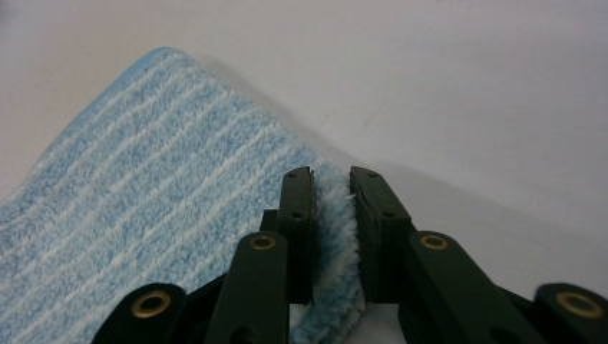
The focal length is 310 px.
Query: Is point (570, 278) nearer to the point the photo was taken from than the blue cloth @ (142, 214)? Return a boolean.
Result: true
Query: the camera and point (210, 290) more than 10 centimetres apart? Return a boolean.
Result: false
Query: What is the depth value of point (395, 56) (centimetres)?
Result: 14.2 centimetres
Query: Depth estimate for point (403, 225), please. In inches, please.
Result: 2.8 inches
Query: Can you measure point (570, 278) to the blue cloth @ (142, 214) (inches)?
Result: 5.6 inches
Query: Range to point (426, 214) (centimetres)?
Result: 11.0 centimetres
